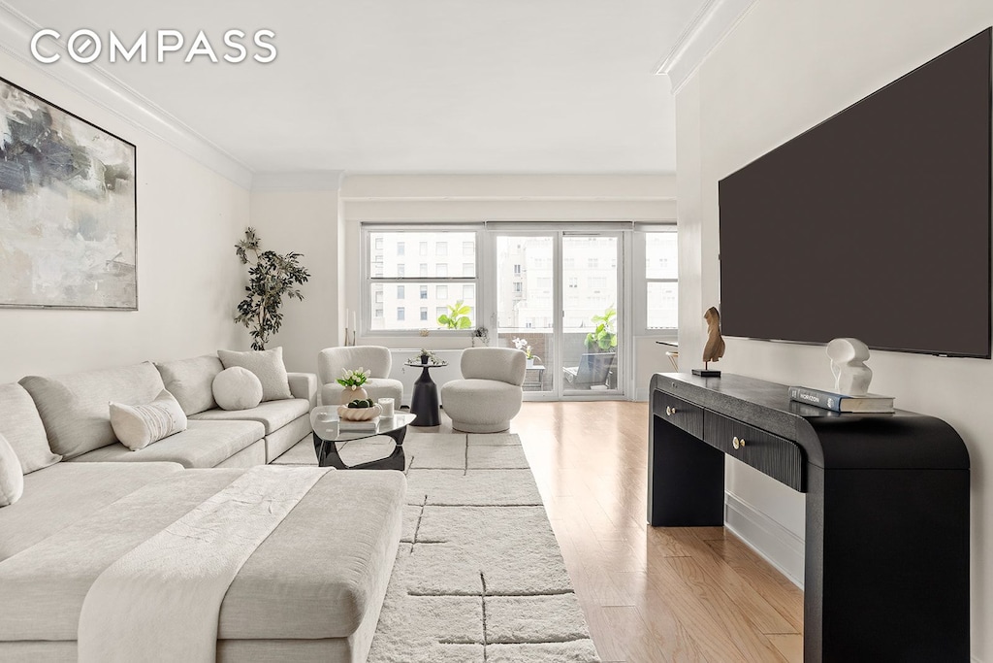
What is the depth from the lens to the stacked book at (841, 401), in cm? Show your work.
Edge pixels: (789, 396), (894, 408)
Actual size across the view ≈ 30.6 cm
Size in pixels = √((894 − 789)² + (408 − 396)²) = 106 px
Focal length ≈ 620 px
Distance = focal length × actual size ÷ size in pixels = 620 × 30.6 ÷ 106 = 179.0 cm
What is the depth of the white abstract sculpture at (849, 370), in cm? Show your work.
Edge pixels: (849, 338), (849, 395)
Actual size across the view ≈ 17.3 cm
Size in pixels = 395 − 338 = 57 px
Distance = focal length × actual size ÷ size in pixels = 620 × 17.3 ÷ 57 = 188.2 cm
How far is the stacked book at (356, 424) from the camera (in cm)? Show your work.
Edge pixels: (338, 427), (378, 423)
Actual size across the view ≈ 24.5 cm
Size in pixels = √((378 − 338)² + (427 − 423)²) = 40 px
Distance = focal length × actual size ÷ size in pixels = 620 × 24.5 ÷ 40 = 379.8 cm
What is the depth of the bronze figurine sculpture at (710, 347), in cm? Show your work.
Edge pixels: (716, 307), (702, 377)
Actual size across the view ≈ 33.8 cm
Size in pixels = √((716 − 702)² + (377 − 307)²) = 71 px
Distance = focal length × actual size ÷ size in pixels = 620 × 33.8 ÷ 71 = 295.2 cm
